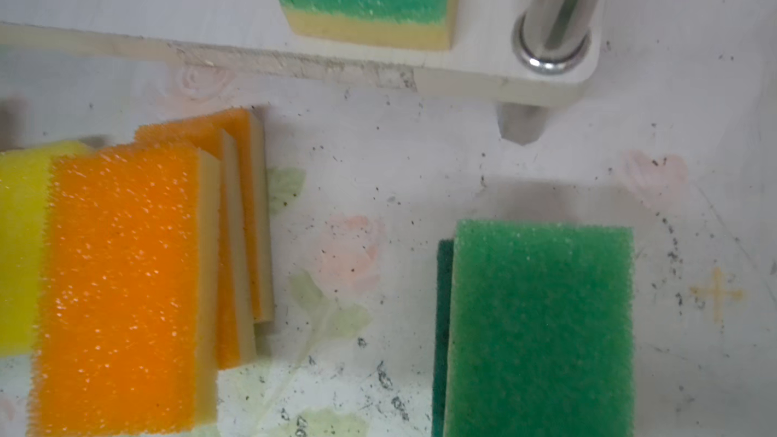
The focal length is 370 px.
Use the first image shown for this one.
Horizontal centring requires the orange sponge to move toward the right.
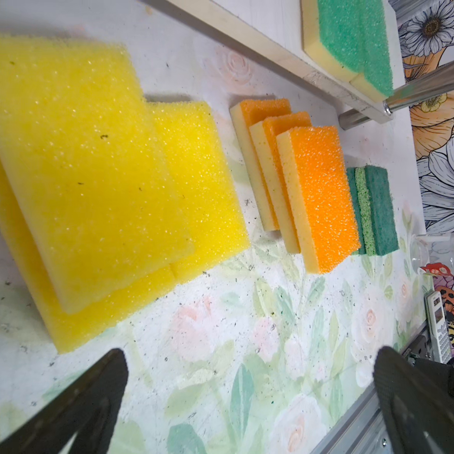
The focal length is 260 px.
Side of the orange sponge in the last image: right.
